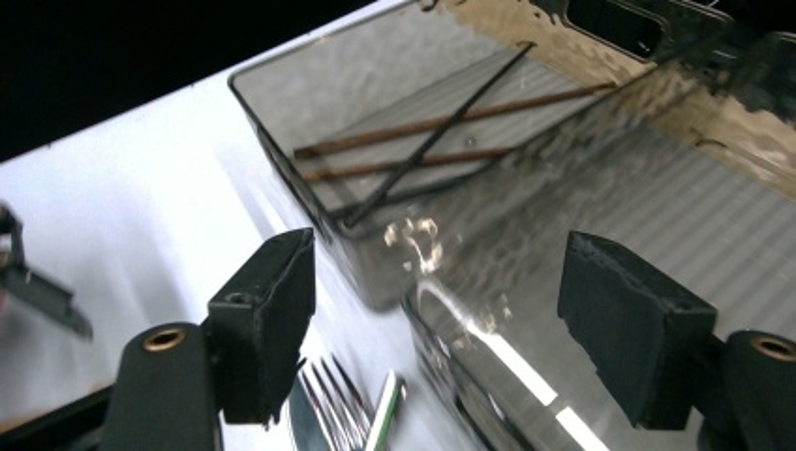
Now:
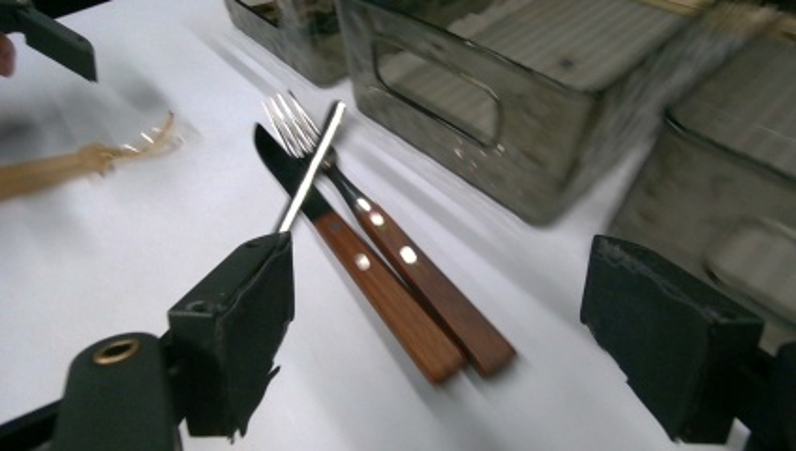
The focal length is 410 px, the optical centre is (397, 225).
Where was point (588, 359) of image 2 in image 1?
out of view
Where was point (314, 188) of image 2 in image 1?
out of view
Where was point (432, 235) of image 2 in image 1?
out of view
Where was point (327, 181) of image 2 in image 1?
out of view
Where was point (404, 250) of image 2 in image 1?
out of view
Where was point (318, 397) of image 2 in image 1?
out of view
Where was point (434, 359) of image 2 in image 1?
out of view
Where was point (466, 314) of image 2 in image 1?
out of view
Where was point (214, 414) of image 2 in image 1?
on the gripper
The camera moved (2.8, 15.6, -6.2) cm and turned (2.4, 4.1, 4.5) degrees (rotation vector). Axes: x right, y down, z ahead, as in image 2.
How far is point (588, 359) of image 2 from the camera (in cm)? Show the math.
Match in image 1: out of view, so can't triangulate
Depth by eye ≈ 15.7 cm
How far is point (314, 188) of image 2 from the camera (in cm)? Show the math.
Match in image 1: out of view, so can't triangulate
Depth by eye ≈ 22.0 cm
